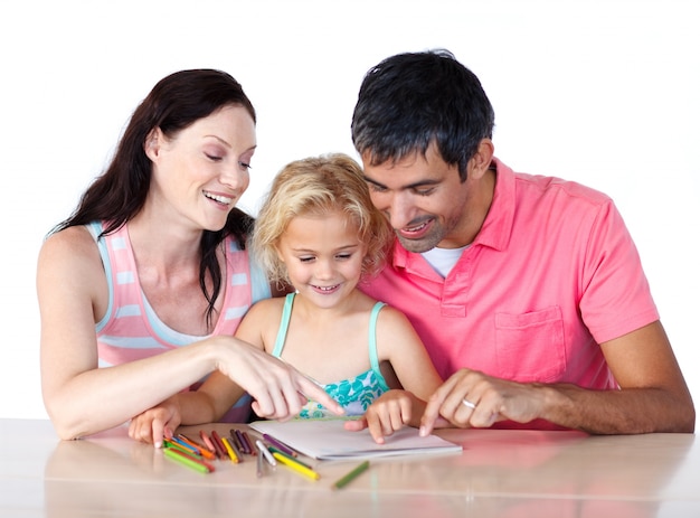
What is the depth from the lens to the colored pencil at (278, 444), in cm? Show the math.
Opposite edges: (262, 435), (298, 455)
Real size across the view ≈ 7.3 cm
Size in the image = √((298 − 262)² + (455 − 435)²) = 41 px
Focal length ≈ 990 px
Depth = focal length × real size ÷ size in the image = 990 × 7.3 ÷ 41 = 176.3 cm
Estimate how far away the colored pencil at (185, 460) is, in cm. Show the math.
Opposite edges: (163, 449), (212, 471)
Real size across the view ≈ 9.4 cm
Size in the image = √((212 − 163)² + (471 − 449)²) = 54 px
Depth = focal length × real size ÷ size in the image = 990 × 9.4 ÷ 54 = 172.3 cm
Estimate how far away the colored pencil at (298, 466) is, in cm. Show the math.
Opposite edges: (272, 453), (319, 478)
Real size across the view ≈ 8.9 cm
Size in the image = √((319 − 272)² + (478 − 453)²) = 53 px
Depth = focal length × real size ÷ size in the image = 990 × 8.9 ÷ 53 = 166.2 cm
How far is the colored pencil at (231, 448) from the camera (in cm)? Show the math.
Opposite edges: (224, 437), (237, 463)
Real size across the view ≈ 5.2 cm
Size in the image = √((237 − 224)² + (463 − 437)²) = 29 px
Depth = focal length × real size ÷ size in the image = 990 × 5.2 ÷ 29 = 177.5 cm
